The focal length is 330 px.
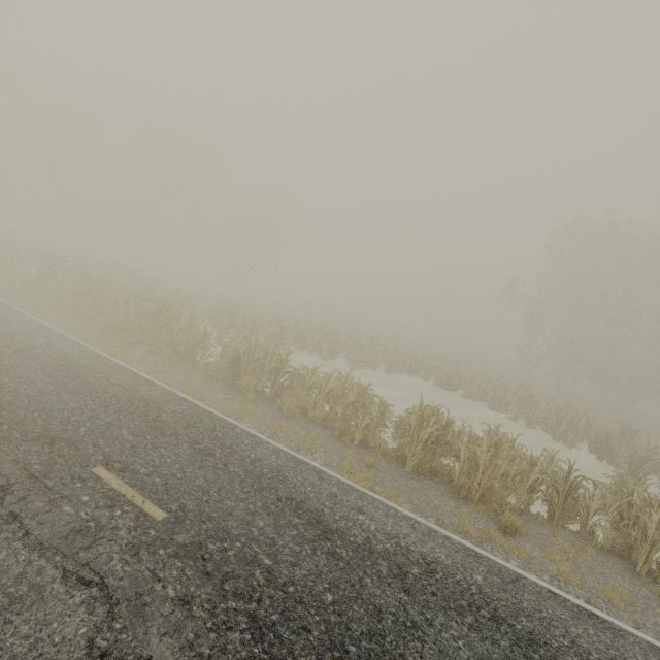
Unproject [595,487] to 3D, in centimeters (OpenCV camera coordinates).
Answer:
(687, 407, 854)

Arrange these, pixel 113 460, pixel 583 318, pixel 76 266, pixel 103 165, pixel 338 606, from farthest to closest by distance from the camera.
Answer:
1. pixel 103 165
2. pixel 583 318
3. pixel 76 266
4. pixel 113 460
5. pixel 338 606

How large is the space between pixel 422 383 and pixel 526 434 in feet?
23.4

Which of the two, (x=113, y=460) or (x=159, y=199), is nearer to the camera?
(x=113, y=460)

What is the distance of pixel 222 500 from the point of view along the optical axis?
19.7ft

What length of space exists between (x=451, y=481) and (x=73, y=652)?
29.1ft

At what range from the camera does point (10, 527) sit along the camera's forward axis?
447cm

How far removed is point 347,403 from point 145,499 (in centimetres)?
732

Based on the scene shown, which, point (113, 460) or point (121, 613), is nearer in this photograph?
point (121, 613)

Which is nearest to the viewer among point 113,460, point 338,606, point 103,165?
point 338,606

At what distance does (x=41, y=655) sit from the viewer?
3.31 metres

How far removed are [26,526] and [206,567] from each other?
253 centimetres

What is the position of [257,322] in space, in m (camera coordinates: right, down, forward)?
(-4.46, -0.47, 20.25)

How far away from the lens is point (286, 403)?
1104 centimetres

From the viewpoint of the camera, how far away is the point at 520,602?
5656mm

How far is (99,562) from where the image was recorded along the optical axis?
4328 millimetres

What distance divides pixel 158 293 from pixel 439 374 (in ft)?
63.1

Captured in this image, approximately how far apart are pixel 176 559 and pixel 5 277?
72.1 ft

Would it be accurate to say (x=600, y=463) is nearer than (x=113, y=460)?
No
